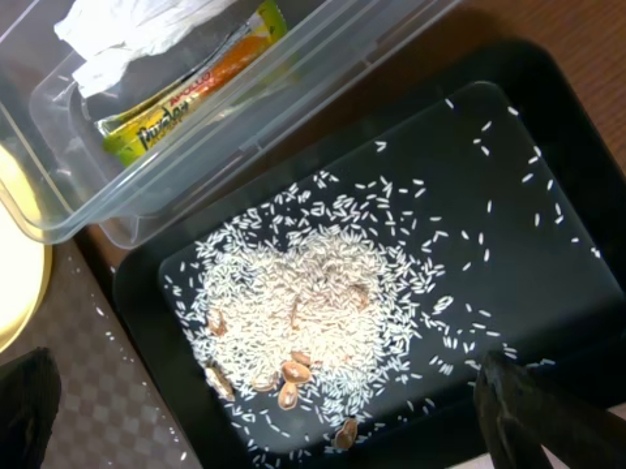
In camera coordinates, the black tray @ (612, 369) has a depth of 0.228 meters.
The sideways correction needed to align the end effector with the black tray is 0.190 meters right.
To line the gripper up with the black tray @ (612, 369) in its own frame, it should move 0.190 meters right and 0.092 meters down.
